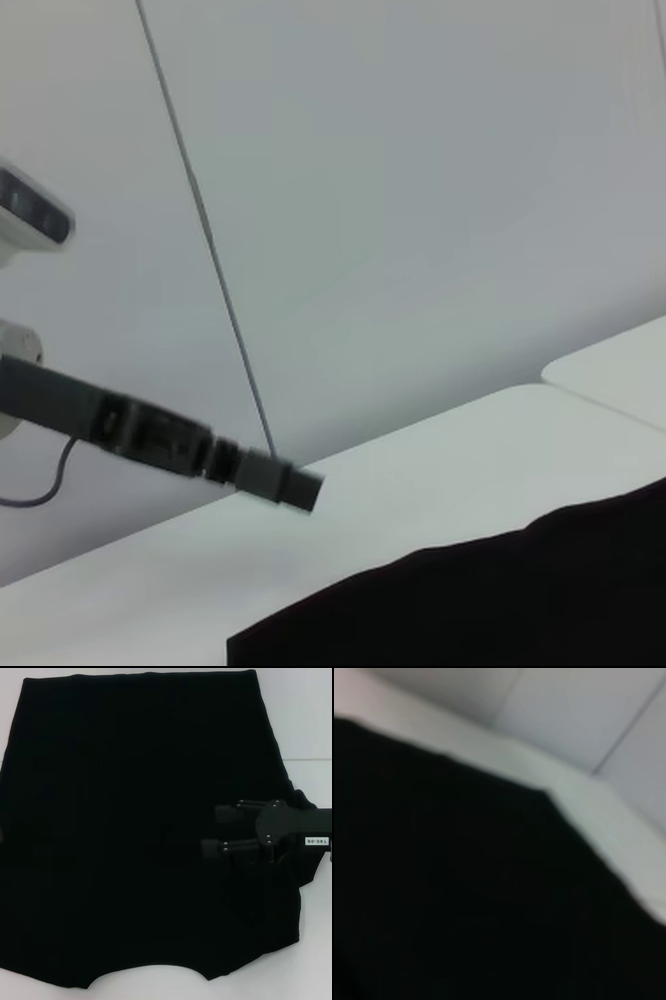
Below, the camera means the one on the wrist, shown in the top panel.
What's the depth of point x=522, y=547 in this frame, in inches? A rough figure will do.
I'd estimate 24 inches.
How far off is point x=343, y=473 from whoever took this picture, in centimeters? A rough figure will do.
Roughly 77 centimeters from the viewpoint.
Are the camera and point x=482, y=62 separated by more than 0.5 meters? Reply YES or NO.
YES
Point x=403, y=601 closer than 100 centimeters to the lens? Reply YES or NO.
YES
